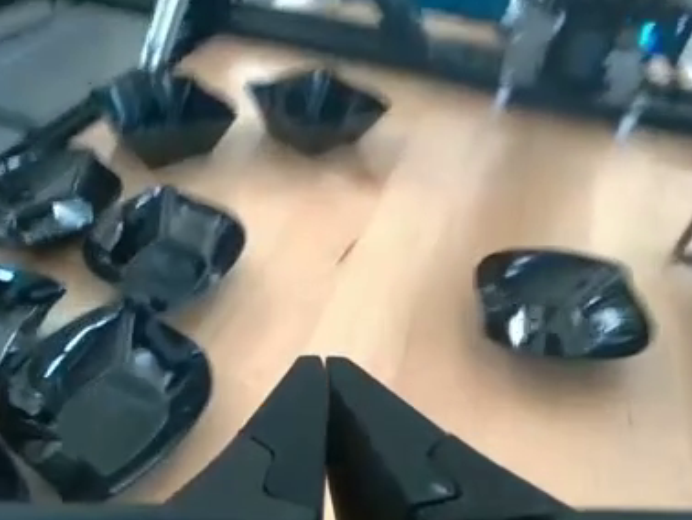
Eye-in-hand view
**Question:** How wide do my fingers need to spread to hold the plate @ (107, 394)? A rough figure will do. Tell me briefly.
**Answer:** roughly 84 millimetres

